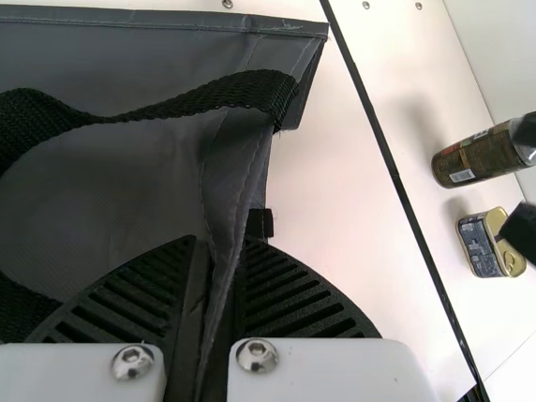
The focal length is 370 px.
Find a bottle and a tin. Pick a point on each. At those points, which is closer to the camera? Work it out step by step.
Bottle: pixel (505, 149), depth ≈ 47.5 cm
Tin: pixel (492, 258), depth ≈ 52.8 cm
Compare the depths: 47.5 < 52.8
Answer: bottle
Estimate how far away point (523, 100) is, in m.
0.641
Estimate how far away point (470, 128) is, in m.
0.641
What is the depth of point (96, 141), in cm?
31.1
